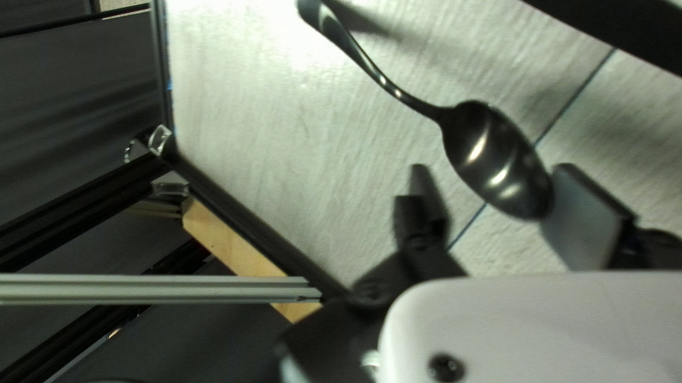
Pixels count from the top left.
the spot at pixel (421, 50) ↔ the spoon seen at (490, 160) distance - 9.7 cm
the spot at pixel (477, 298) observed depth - 7.9 cm
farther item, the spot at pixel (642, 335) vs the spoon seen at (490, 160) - The spoon seen at (490, 160)
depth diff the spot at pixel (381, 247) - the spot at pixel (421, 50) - 10.4 cm
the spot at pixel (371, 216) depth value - 30.4 cm
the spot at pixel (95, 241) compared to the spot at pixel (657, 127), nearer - The spot at pixel (657, 127)
